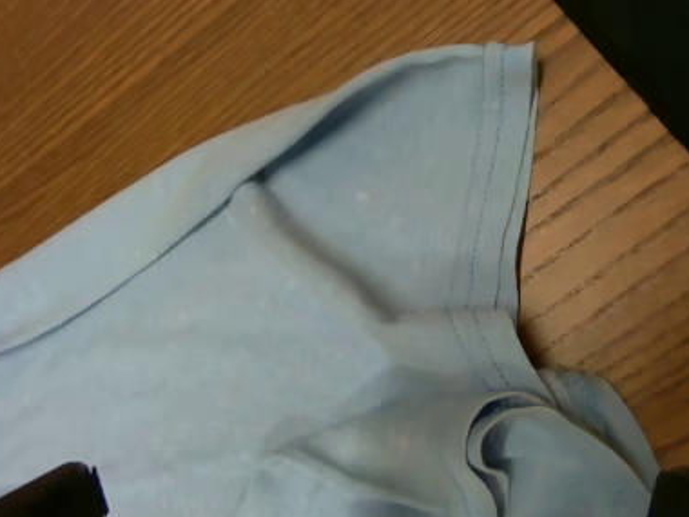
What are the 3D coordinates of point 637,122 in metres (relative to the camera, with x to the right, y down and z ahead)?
(0.089, -0.041, 0.175)

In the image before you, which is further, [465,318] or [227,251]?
[227,251]

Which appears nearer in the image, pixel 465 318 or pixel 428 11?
pixel 465 318

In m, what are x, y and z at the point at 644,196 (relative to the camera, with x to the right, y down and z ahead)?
(0.090, -0.018, 0.172)

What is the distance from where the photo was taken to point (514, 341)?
0.522 feet

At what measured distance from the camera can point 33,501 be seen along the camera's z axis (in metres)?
0.078

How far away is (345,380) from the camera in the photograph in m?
0.204

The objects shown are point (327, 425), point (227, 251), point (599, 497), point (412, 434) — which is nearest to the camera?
point (599, 497)

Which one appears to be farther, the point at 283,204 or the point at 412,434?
the point at 283,204

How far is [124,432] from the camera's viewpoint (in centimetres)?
24.0

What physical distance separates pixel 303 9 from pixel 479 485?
0.178 metres

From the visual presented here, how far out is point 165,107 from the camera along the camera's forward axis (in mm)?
247

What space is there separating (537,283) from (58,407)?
204mm

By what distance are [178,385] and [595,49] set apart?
19.0 cm

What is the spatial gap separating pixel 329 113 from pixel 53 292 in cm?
14.8

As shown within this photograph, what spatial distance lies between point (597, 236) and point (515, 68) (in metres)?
0.059

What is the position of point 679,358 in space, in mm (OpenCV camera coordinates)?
(97, 29, 164)

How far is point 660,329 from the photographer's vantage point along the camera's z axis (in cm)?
16.7

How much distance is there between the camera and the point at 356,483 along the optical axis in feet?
0.613

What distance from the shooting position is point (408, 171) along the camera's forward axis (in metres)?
0.201

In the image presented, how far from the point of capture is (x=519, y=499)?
0.169 m

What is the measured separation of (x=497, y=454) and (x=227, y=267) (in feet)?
0.391

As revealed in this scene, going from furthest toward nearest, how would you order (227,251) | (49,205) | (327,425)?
(49,205) > (227,251) > (327,425)
